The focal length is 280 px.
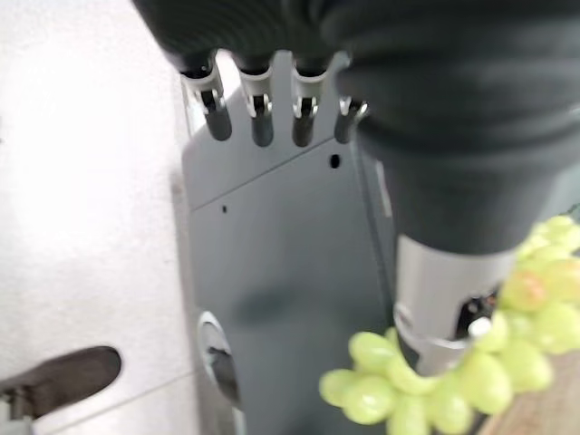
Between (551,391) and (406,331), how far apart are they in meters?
0.267

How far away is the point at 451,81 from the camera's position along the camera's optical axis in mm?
44

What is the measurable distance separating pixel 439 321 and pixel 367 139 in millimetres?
49

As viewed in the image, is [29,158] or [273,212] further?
[29,158]

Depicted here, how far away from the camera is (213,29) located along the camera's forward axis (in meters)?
0.069

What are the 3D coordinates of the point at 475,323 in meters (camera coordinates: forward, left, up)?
(0.071, -0.045, -0.022)

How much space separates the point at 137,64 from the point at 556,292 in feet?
2.314

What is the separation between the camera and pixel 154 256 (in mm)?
509

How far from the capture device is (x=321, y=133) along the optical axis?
0.769 ft

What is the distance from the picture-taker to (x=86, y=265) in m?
0.449

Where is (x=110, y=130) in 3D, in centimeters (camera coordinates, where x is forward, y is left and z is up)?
(50.7, 32.8, 18.2)

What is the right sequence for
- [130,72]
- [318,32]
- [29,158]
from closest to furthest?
1. [318,32]
2. [29,158]
3. [130,72]

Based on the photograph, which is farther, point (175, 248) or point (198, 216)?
point (175, 248)

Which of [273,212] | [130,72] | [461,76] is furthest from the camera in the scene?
[130,72]

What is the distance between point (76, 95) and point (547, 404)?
73.5cm

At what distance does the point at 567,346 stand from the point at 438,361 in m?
0.126

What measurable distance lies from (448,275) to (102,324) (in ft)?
1.721

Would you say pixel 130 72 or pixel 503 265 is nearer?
pixel 503 265

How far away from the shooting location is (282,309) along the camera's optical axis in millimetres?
288

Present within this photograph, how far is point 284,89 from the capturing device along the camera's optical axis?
0.272m

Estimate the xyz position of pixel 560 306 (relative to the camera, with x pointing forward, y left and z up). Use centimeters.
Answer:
(15.7, -14.7, -4.0)

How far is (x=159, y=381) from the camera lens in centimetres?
47.7

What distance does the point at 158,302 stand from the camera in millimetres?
497
